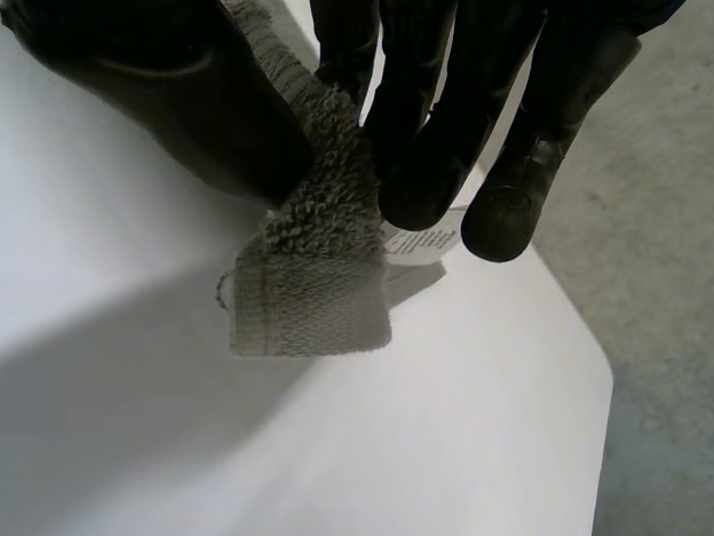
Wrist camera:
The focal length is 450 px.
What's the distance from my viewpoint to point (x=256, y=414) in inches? 9.9
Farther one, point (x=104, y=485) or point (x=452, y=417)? point (x=452, y=417)
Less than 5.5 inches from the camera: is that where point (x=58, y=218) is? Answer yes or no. No.
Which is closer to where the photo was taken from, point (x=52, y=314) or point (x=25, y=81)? point (x=52, y=314)
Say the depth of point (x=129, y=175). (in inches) 10.5
